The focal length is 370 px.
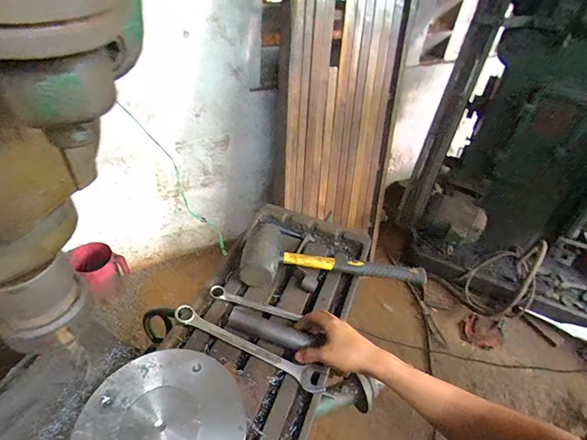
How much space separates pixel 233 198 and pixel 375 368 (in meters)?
1.452

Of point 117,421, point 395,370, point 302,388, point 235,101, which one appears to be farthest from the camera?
point 235,101

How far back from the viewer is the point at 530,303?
6.006 ft

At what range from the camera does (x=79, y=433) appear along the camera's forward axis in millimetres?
351

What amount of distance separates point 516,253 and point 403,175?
0.892 metres

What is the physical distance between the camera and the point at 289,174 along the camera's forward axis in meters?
1.499

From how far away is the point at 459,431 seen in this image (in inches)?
17.29

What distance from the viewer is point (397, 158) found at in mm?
2312

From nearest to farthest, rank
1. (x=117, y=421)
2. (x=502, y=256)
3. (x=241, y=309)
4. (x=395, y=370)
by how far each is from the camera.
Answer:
(x=117, y=421) → (x=395, y=370) → (x=241, y=309) → (x=502, y=256)

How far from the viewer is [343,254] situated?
0.788 metres

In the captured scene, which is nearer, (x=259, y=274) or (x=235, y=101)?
(x=259, y=274)

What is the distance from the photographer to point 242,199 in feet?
6.141

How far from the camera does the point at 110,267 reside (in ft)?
5.035

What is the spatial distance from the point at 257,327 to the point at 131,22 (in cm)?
52.9

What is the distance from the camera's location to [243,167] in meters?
1.758

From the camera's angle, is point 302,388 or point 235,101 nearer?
point 302,388

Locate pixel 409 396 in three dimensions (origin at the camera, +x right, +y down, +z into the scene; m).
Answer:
(0.146, 0.223, 0.467)

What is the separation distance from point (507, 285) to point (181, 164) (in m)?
1.679

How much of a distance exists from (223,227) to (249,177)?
30.2 centimetres

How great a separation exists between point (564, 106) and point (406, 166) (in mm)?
933

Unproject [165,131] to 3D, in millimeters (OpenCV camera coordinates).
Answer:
(-503, -347, 1450)

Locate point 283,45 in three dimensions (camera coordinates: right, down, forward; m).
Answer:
(-0.036, -0.629, 1.332)

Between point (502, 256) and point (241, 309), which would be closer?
point (241, 309)
